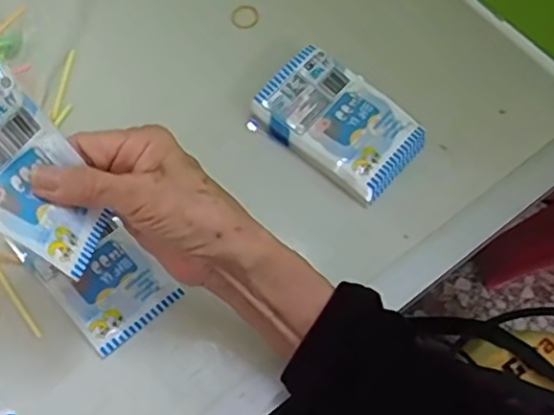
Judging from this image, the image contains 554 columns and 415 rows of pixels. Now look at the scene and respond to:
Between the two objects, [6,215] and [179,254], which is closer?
[6,215]

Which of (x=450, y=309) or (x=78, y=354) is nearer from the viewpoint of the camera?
(x=78, y=354)

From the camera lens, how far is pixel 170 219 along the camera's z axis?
1.049ft

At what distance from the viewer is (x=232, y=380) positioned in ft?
1.245

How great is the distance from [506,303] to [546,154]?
0.561 m

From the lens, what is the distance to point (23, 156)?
317 millimetres

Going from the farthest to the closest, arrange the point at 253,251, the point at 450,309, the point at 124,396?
the point at 450,309, the point at 124,396, the point at 253,251

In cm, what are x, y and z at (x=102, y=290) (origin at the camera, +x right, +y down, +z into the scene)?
(-11.0, 5.2, 39.4)

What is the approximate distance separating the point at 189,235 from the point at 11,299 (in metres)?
0.140

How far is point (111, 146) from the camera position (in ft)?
1.102

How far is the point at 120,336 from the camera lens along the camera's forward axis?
1.254 ft

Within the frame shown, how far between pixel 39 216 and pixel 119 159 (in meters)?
0.051

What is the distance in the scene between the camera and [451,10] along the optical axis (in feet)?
1.754

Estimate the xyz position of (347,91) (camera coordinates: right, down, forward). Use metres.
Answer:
(0.049, -0.081, 0.465)

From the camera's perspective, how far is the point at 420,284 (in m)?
0.439

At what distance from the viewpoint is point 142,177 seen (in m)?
0.323

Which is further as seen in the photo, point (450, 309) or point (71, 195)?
point (450, 309)

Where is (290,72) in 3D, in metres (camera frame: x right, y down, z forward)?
(0.009, -0.095, 0.463)

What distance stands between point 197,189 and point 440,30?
0.305 meters

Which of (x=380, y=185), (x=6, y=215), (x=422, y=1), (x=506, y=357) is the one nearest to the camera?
(x=6, y=215)

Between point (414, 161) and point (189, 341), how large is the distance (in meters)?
0.203

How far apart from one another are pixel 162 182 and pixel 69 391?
0.474 ft

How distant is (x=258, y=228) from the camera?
0.343 metres
